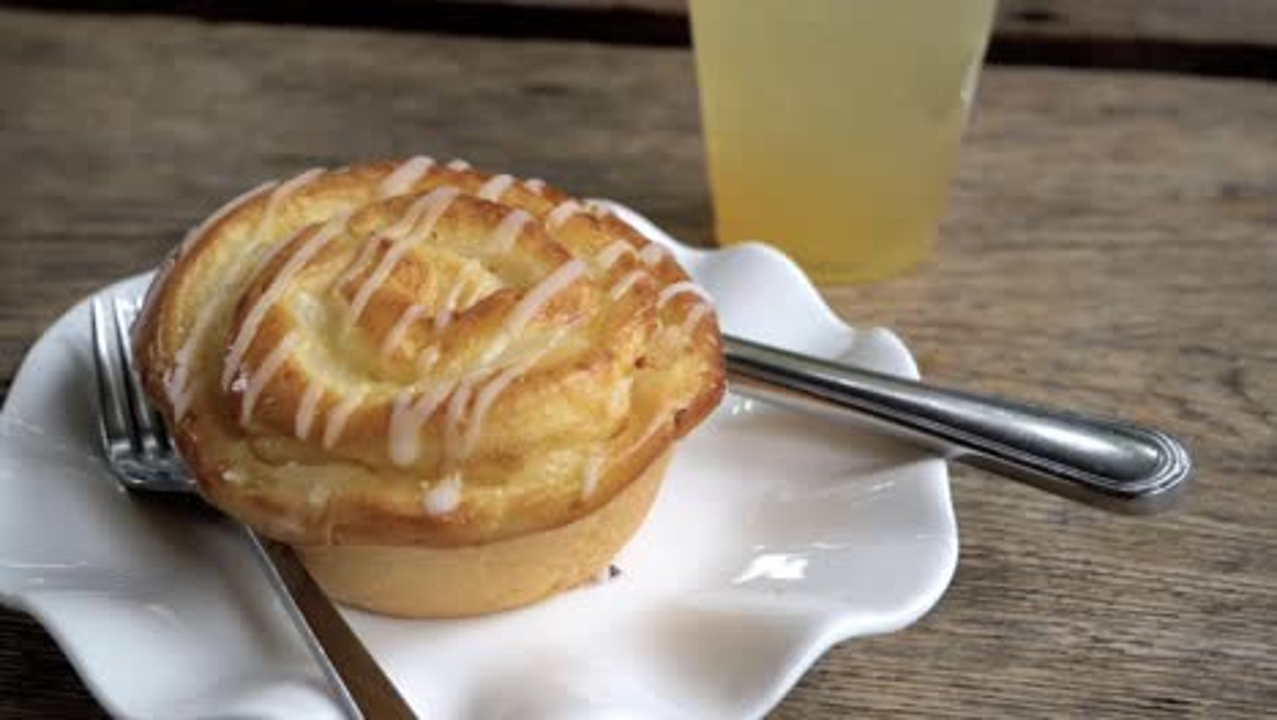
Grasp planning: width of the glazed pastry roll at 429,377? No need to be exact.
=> 0.09m
